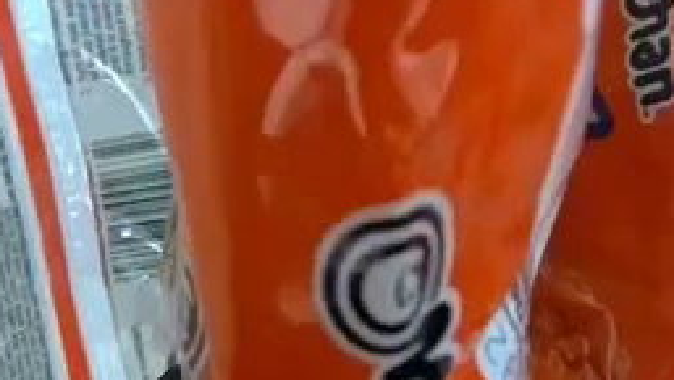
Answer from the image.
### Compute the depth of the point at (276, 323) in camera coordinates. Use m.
0.058 m

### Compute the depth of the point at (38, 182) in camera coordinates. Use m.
0.182 m

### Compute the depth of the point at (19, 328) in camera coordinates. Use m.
0.182 m

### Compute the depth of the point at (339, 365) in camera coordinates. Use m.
0.058 m

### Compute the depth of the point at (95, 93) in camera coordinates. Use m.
0.182 m

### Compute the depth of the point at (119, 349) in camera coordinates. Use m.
0.181 m

